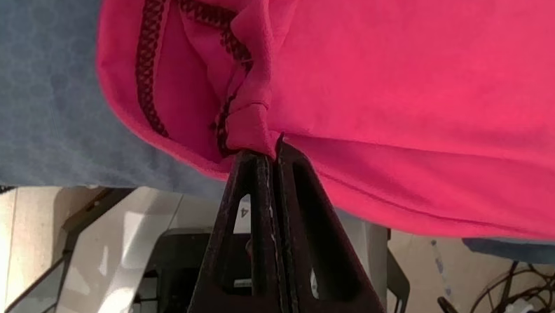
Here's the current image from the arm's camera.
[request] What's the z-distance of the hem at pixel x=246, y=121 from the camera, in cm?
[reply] Its depth is about 13.8 centimeters.
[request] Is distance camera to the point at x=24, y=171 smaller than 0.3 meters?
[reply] Yes.
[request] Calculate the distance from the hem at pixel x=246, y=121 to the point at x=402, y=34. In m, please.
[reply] Around 0.088 meters.
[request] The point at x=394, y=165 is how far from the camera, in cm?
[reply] Maybe 20.5 centimeters.
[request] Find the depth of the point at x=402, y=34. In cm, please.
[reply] Depth: 19.0 centimeters.
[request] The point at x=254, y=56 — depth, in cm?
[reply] I'd say 14.0 centimeters.
